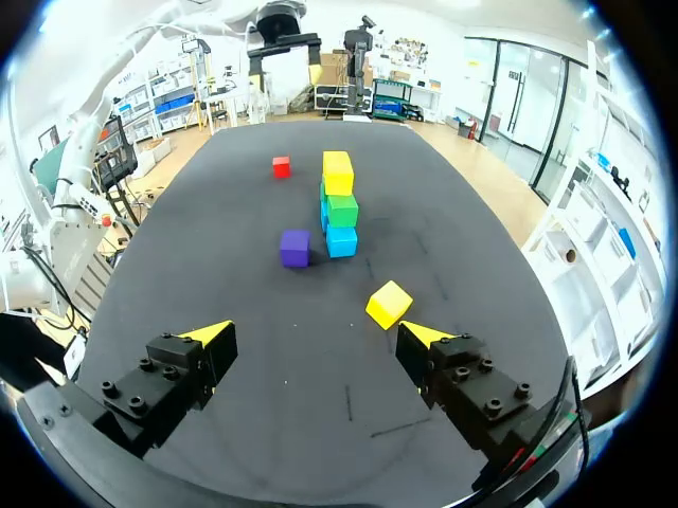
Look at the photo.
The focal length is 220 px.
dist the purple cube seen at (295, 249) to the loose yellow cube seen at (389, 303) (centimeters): 11.1
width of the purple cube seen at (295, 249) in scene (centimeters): 3.1
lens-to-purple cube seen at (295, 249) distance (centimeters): 23.7
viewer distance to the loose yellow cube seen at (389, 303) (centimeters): 19.2
